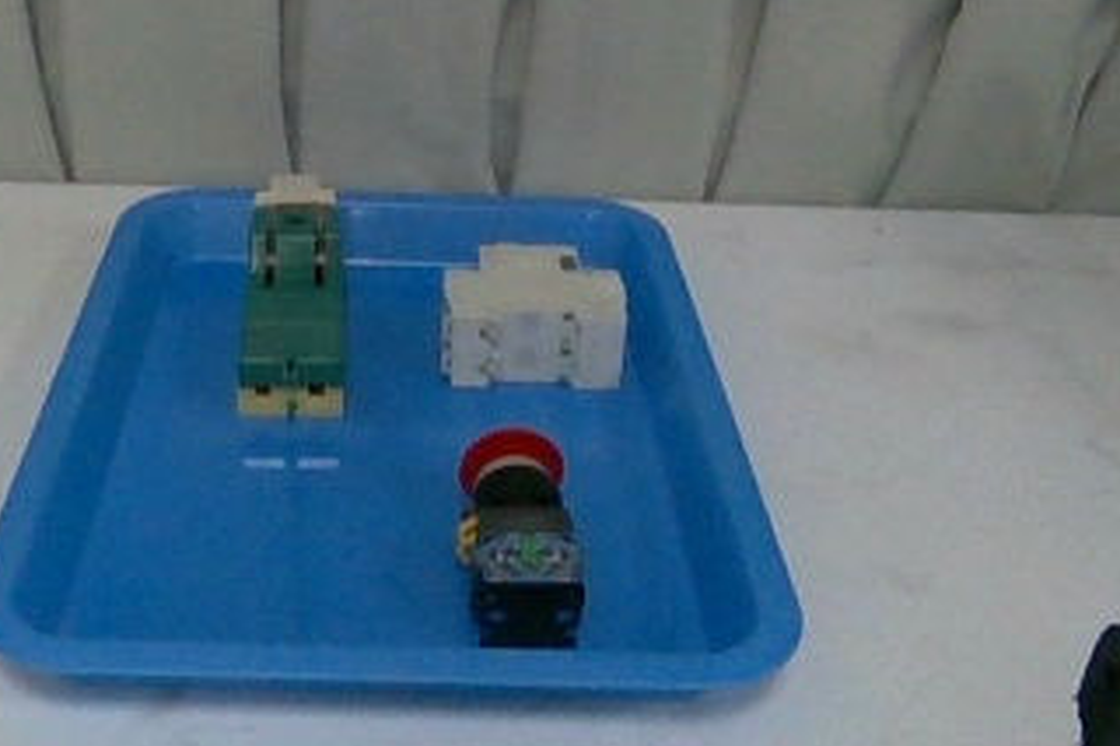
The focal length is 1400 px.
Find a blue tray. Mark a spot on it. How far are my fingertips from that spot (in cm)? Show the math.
Where the fingertips would meet: pixel (489, 612), depth ~ 10.2 cm
Blue tray: pixel (183, 541), depth ~ 51.3 cm
Ahead = object depth - fingertip depth = 51.3 - 10.2 = 41.1 cm
Right of the fingertips ~ -7.6 cm
Down from the fingertips ~ 6.0 cm
Total distance = sqrt(ahead**2 + right**2 + down**2) = sqrt(41.1**2 + (-7.6)**2 + 6.0**2) = 42.2 cm
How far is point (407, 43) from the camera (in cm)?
71.6
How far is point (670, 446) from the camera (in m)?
0.550
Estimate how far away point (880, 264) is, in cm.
70.9
